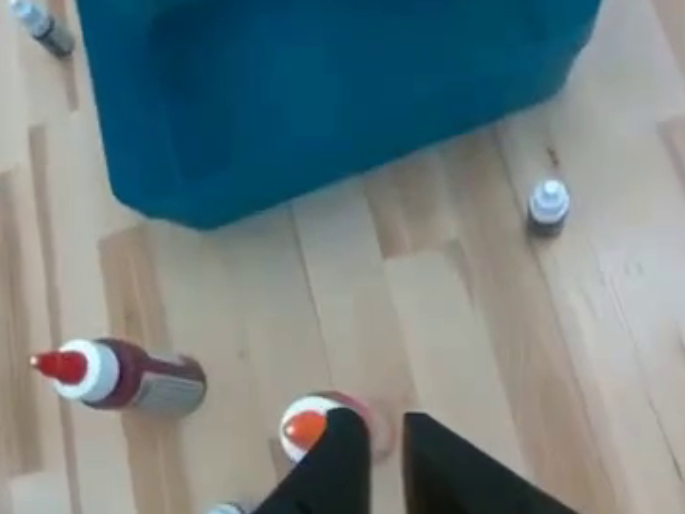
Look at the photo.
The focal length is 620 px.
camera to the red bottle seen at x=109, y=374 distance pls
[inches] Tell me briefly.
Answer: Roughly 11.1 in from the viewpoint.
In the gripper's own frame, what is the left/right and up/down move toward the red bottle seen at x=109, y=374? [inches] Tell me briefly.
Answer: You'd move 4.3 in to the left and 2.5 in down.
